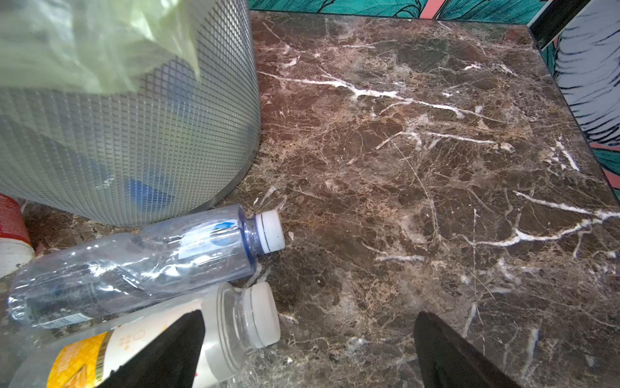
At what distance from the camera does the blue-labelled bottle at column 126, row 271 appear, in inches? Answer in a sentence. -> The distance from the camera to the blue-labelled bottle at column 126, row 271 is 5.8 inches.
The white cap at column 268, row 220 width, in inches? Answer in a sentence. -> Side to side, the width of the white cap at column 268, row 220 is about 0.7 inches.
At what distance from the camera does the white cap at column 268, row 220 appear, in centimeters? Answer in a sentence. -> From the lens, the white cap at column 268, row 220 is about 17.2 centimeters away.
